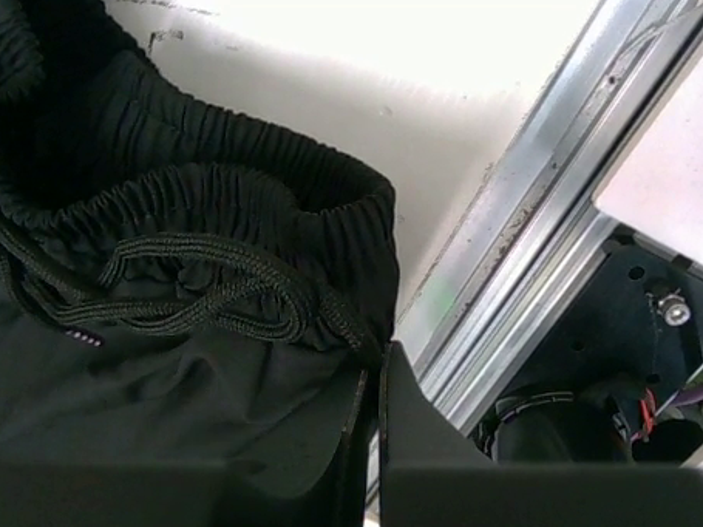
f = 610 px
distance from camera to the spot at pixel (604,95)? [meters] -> about 0.229 meters
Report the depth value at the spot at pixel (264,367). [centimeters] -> about 17.5 centimeters
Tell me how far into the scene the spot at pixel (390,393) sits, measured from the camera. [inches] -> about 4.1 inches
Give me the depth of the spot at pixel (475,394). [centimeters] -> about 28.3 centimeters
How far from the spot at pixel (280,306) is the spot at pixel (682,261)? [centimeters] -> about 17.1 centimeters
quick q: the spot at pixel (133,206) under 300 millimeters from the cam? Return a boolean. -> true
